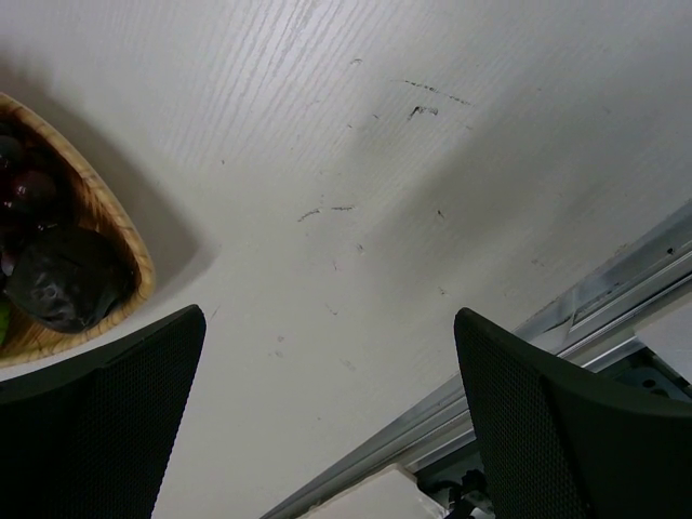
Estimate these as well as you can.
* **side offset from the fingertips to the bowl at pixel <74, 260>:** left by 144 mm
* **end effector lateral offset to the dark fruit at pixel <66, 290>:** left by 145 mm
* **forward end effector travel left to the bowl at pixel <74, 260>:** 66 mm
